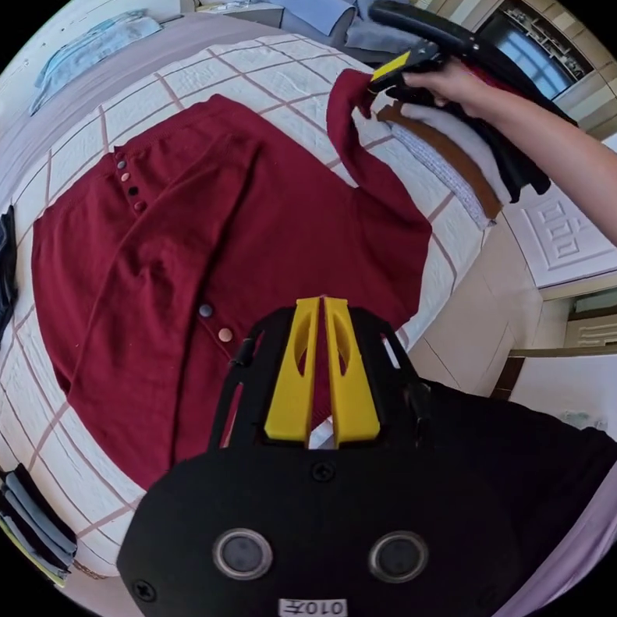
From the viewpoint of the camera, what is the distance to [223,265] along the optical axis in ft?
0.805

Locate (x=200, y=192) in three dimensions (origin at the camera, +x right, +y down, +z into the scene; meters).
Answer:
(-0.147, -0.155, 0.249)

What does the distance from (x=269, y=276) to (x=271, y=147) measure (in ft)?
0.702

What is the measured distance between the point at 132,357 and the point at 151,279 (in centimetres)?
9.6

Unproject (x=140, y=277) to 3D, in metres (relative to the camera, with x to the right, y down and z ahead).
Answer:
(-0.204, -0.037, 0.218)

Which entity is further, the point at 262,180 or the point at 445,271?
the point at 445,271

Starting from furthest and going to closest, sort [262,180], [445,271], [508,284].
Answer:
[508,284] → [445,271] → [262,180]

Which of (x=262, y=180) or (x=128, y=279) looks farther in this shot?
(x=262, y=180)

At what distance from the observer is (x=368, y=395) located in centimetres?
7.2

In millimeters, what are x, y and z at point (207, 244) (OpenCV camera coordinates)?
(-122, -77, 242)

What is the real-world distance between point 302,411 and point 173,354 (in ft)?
0.697

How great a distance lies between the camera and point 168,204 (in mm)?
234

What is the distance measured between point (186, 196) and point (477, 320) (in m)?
1.434

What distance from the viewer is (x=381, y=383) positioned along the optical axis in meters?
0.075

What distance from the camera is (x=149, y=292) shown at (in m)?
0.217

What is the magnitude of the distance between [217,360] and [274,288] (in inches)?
4.14

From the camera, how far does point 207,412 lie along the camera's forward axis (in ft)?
0.722

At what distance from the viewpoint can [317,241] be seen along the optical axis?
0.897 feet

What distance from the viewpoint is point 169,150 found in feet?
0.825

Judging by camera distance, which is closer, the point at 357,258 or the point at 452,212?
the point at 357,258

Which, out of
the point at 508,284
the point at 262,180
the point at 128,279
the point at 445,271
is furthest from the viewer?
the point at 508,284

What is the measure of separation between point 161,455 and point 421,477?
29.5 centimetres

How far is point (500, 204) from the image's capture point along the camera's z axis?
310mm
